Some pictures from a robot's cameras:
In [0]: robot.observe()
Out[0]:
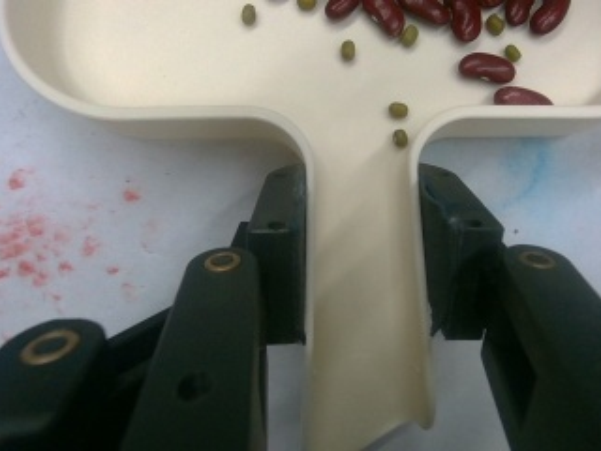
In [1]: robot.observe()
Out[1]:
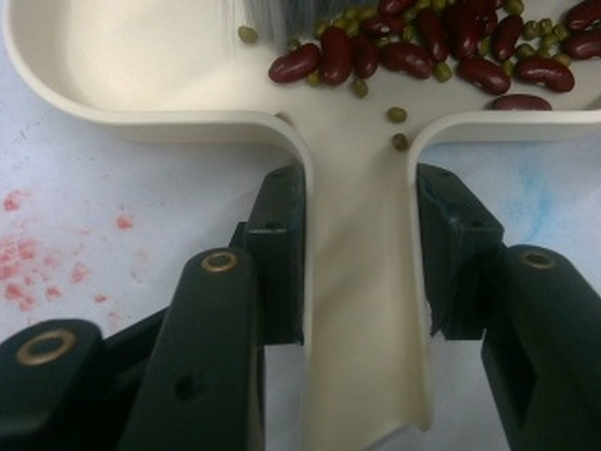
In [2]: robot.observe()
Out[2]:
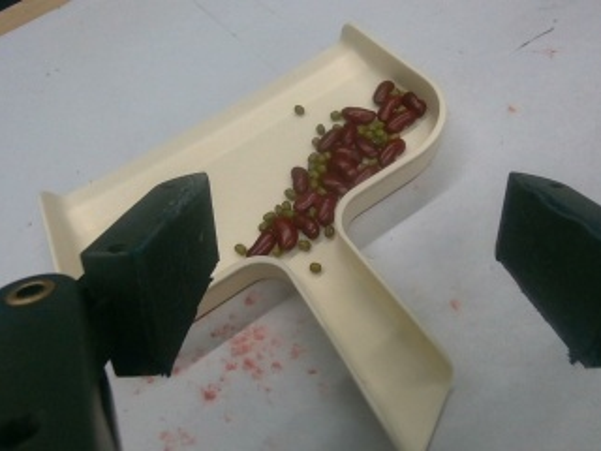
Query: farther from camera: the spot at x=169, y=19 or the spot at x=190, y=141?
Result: spot at x=169, y=19
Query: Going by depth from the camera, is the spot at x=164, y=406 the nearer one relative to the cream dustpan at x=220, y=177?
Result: yes
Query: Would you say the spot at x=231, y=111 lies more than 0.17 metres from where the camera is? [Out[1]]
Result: no
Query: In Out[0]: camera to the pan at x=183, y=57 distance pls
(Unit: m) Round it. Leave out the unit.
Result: 0.11
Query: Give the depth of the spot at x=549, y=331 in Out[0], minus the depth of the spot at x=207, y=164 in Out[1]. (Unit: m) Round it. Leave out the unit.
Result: -0.07
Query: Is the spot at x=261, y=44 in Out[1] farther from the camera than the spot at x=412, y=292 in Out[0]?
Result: yes
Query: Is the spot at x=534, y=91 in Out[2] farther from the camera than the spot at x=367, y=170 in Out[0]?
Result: yes
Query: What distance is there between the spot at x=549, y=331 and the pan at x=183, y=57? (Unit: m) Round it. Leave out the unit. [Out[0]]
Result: 0.11
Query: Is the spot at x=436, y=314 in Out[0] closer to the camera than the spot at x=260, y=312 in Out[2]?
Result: yes
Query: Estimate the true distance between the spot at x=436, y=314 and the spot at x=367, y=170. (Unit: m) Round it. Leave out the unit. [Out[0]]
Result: 0.04
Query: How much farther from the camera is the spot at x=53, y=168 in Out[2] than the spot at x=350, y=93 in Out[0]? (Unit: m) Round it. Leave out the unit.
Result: 0.13
